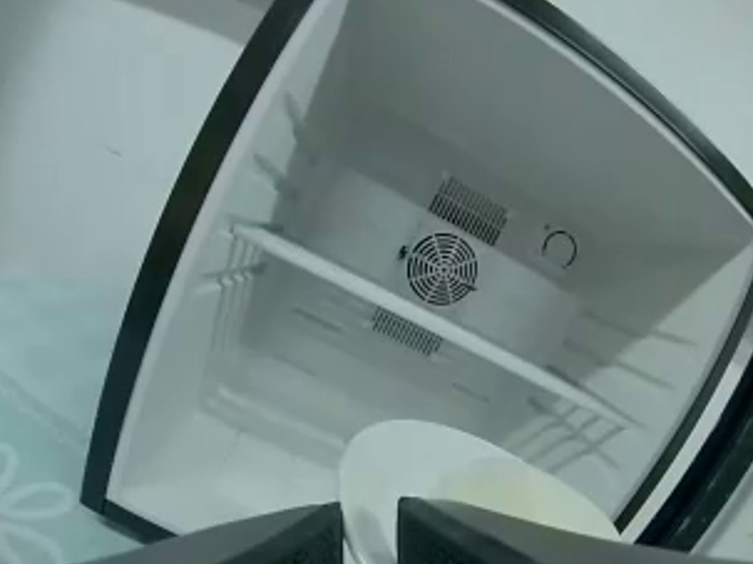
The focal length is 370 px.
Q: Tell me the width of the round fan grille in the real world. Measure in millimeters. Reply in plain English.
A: The width of the round fan grille is 82 mm.
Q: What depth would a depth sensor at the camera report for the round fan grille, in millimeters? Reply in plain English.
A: The range from the camera to the round fan grille is 410 mm.
